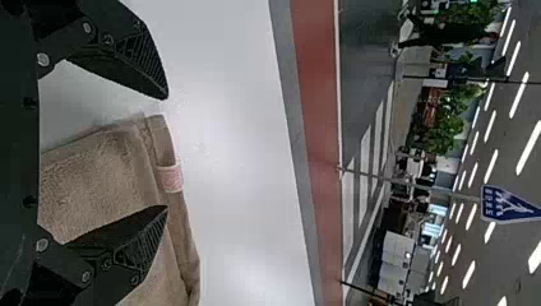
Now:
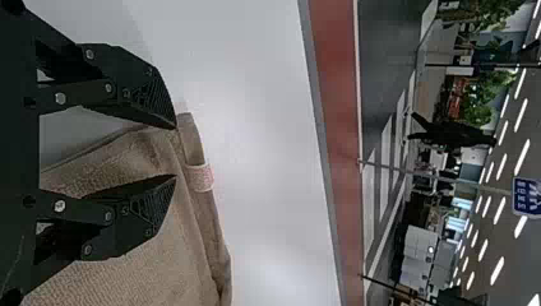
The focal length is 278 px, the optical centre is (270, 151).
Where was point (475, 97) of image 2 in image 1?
[449, 108]
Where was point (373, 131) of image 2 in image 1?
[352, 139]
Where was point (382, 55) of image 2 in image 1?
[361, 65]
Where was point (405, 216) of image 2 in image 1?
[383, 222]
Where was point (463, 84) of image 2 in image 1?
[438, 96]
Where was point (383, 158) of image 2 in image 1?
[362, 165]
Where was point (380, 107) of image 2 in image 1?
[360, 117]
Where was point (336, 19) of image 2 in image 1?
[317, 30]
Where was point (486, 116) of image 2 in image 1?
[459, 126]
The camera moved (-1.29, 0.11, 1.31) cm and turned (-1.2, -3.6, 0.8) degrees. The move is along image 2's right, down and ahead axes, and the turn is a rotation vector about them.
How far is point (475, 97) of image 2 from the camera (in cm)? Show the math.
Match in image 1: (449, 108)
Lens distortion: small
With the camera's turn undone = (449, 108) rotated by (1.2, 3.6, -0.8) degrees = (475, 97)
Disparity in x = 475 - 475 = 0 px, too small to triangulate
Estimated depth ~ 1072.8 cm
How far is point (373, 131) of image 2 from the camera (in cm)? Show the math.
Match in image 1: (352, 139)
Lens distortion: small
With the camera's turn undone = (352, 139) rotated by (1.2, 3.6, -0.8) degrees = (371, 132)
Disparity in x = 371 - 373 = -2 px, too small to triangulate
Estimated depth ~ 392.8 cm
